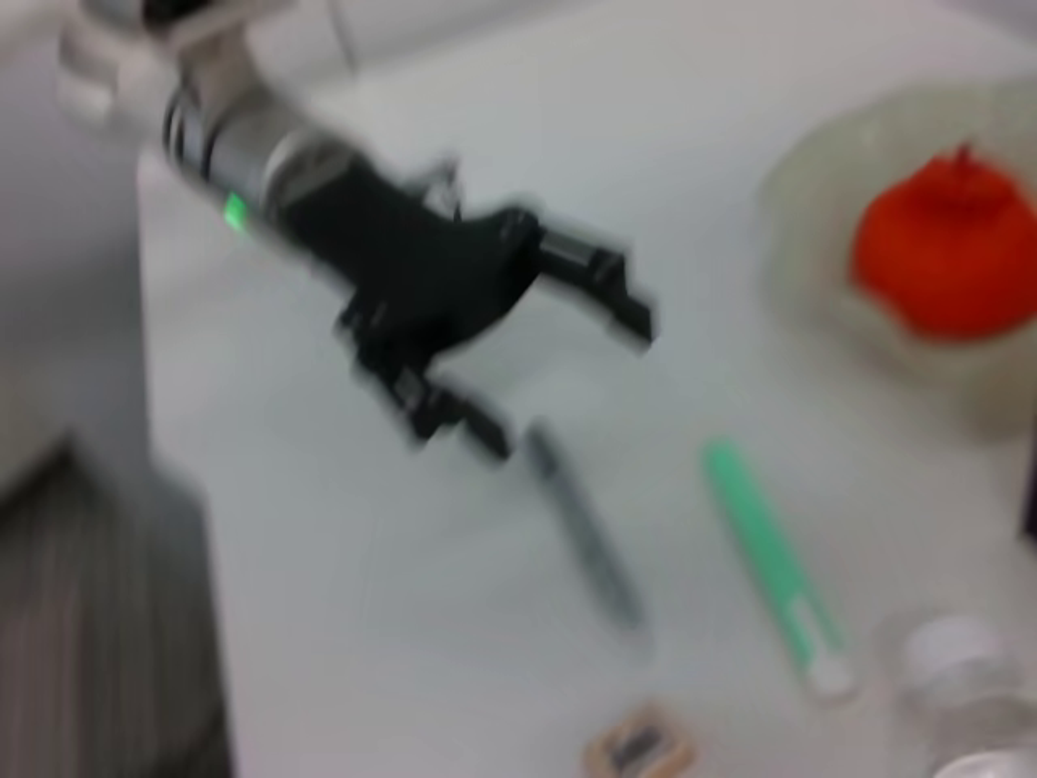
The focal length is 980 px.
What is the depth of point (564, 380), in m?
0.504
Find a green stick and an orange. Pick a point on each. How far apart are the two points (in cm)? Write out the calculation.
Green stick: at (778, 568), depth: about 38.6 cm
Orange: at (955, 243), depth: about 43.5 cm
Gap across the image: about 16.1 cm
Depth gap = 43.5 - 38.6 = 4.9 cm
Straight-line distance = sqrt(gap across the image^2 + depth gap^2) = sqrt(16.1^2 + 4.9^2) = 16.8 cm
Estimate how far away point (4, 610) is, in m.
1.586
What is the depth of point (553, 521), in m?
0.431
